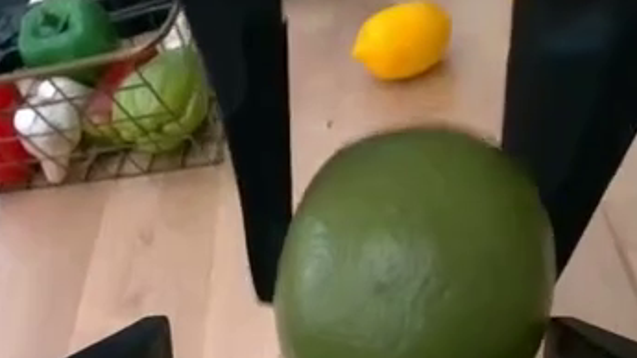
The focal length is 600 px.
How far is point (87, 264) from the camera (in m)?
0.422
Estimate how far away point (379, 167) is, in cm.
9.4
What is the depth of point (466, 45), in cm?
45.1
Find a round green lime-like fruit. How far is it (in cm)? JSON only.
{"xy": [418, 261], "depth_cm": 8.3}
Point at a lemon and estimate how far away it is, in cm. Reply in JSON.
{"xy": [401, 41], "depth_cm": 41.8}
